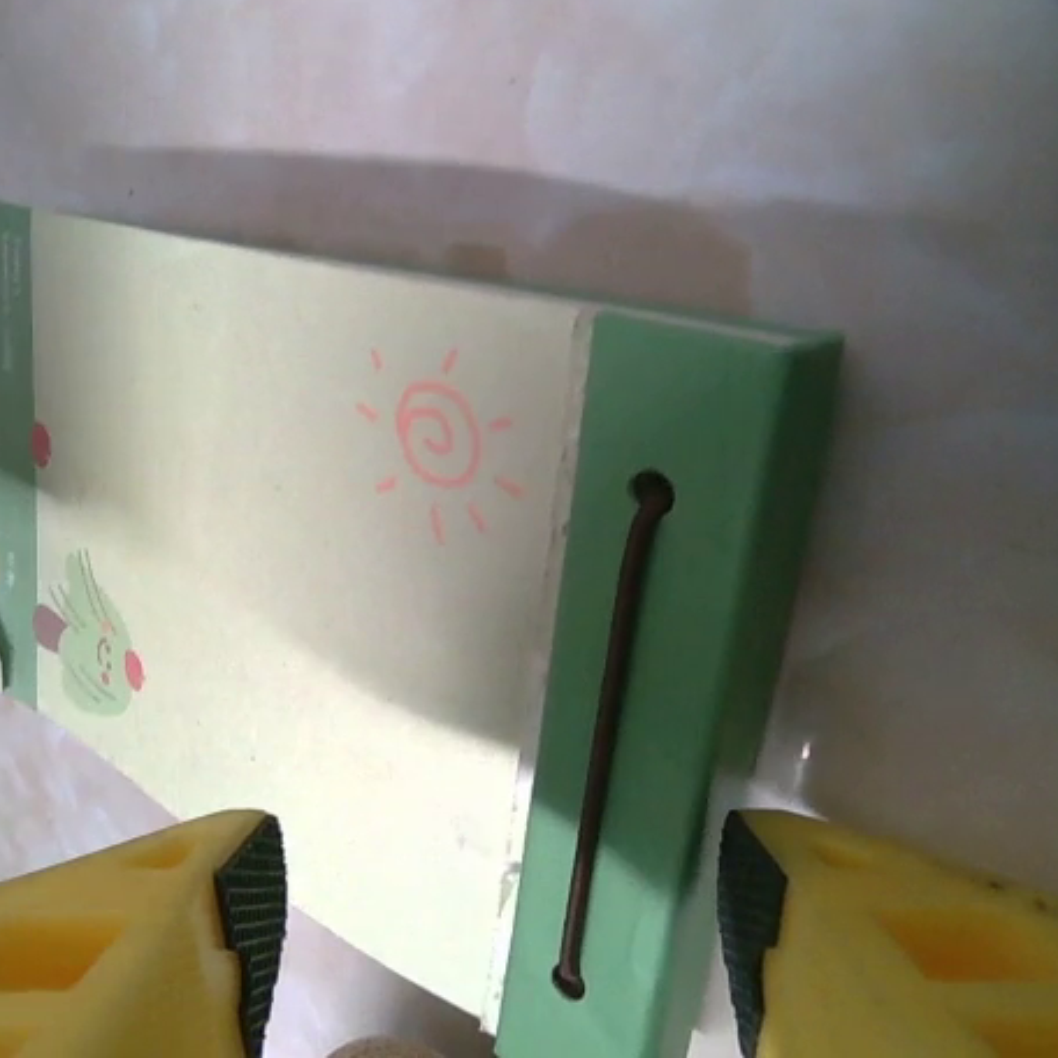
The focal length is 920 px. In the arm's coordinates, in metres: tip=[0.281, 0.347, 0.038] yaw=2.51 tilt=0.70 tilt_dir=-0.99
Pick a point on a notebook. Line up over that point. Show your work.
Notebook: pixel (288, 592)
Where the gripper would land: (545, 823)
Gap right in the picture ≈ -0.040 m
Gap up in the picture ≈ 0.019 m
Picture right, in the arm's axes = (cos(yaw), sin(yaw)) = (cos(2.51), sin(2.51)) = (-0.807, 0.590)
Picture up, in the arm's axes = (-sin(yaw), cos(yaw)) = (-0.590, -0.807)
Move = gap right * picture right + gap up * picture up = -0.040 * (-0.807, 0.590) + 0.019 * (-0.590, -0.807) = (0.021, -0.039) m
New position = tip + move = (0.281, 0.347) + (0.021, -0.039) = (0.302, 0.308) m
Distance to move = sqrt(0.021^2 + (-0.039)^2) = 0.044 m
Lined up before moving (within 0.02 m)? 0.044 >= 0.02, so no
